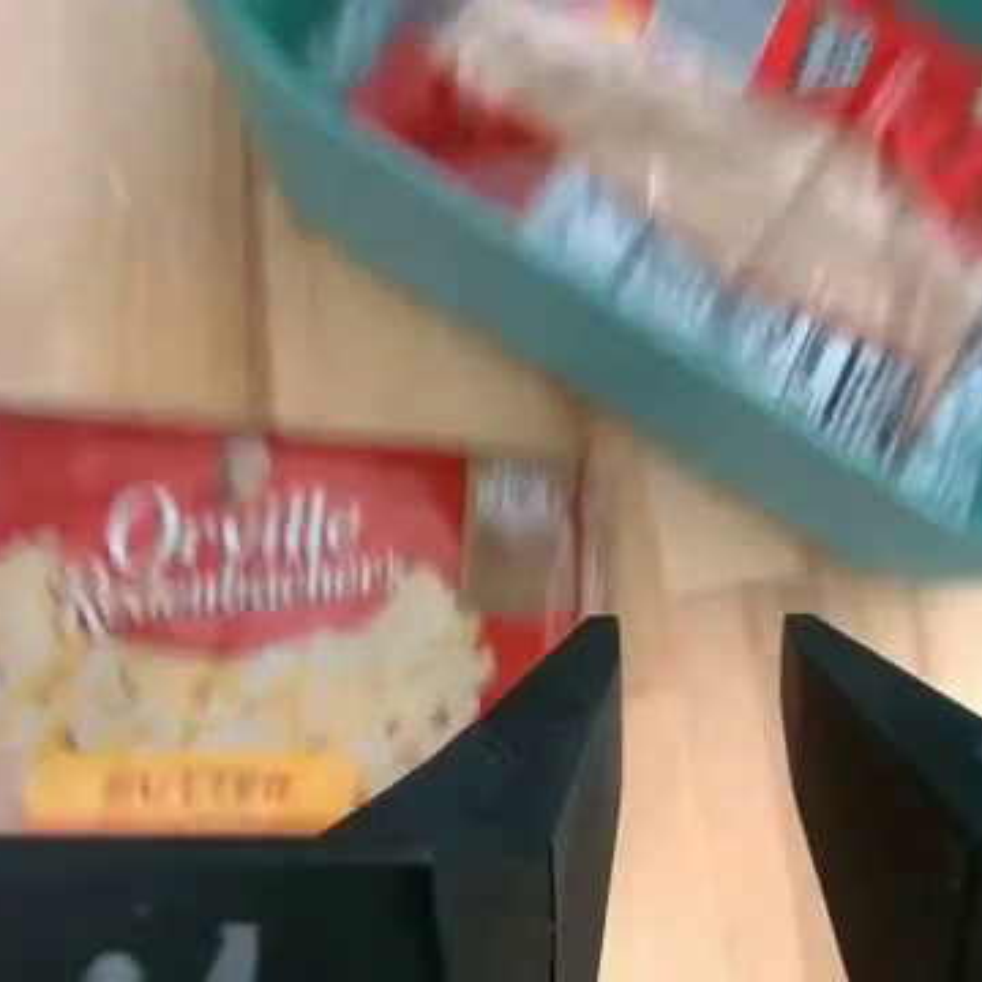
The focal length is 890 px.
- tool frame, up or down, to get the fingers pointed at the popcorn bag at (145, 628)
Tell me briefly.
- Move down.
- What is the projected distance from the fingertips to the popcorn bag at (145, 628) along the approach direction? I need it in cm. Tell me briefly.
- 7.2 cm or so.
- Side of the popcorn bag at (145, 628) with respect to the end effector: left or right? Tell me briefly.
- Pretty sure it's left.
